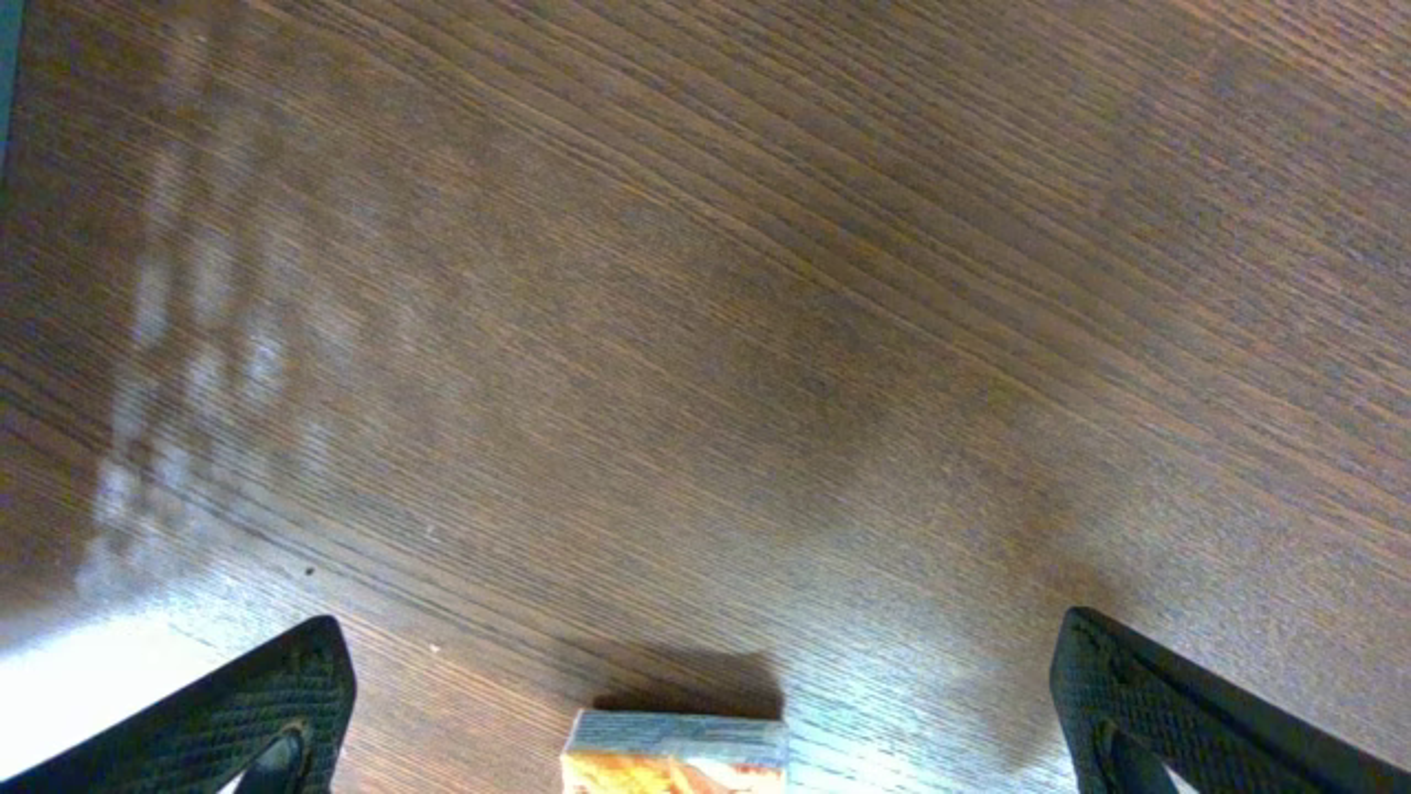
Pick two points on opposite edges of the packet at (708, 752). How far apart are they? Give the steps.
Real span ≈ 7.4 cm
Edges: (563, 752), (788, 752)
Span in the image = 788 − 563 = 225 px
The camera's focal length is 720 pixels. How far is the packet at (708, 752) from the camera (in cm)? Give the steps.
Distance from the camera = focal length × real span / span in the image = 720 × 7.4 / 225 = 23.7 cm
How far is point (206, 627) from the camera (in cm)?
26.3
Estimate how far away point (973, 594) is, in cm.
23.4
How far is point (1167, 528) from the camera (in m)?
0.22
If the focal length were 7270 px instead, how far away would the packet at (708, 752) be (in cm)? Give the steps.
Distance from the camera = focal length × real span / span in the image = 7270 × 7.4 / 225 = 239.1 cm
